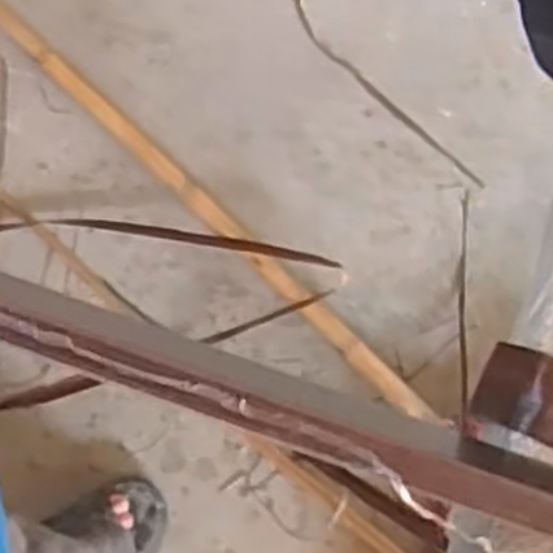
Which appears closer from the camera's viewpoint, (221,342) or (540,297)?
(540,297)

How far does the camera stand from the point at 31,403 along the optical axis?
4.024 feet

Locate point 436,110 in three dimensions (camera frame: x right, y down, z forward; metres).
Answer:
(0.224, -0.231, 1.315)

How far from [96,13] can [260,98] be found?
10.46 inches

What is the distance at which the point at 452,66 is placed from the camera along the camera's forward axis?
1332mm

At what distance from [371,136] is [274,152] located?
0.138 m

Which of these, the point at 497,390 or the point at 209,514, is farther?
the point at 209,514

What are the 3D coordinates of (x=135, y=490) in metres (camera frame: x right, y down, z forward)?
(-0.163, 0.247, 1.182)

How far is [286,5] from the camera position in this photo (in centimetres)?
135.2

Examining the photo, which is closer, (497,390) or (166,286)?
(497,390)

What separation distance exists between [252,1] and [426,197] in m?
0.378

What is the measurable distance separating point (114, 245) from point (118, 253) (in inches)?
0.45

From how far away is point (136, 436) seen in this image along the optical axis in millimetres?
1214

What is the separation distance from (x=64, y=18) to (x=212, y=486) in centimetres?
67.2

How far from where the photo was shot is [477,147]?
1315 mm

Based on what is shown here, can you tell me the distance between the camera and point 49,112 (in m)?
1.329

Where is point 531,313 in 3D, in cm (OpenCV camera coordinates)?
(8.3, 1.2, 31.1)

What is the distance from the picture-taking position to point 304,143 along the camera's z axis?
1.319 m

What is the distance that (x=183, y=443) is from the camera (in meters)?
1.202

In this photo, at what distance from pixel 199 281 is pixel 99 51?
1.181 feet

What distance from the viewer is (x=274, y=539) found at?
1.201 meters
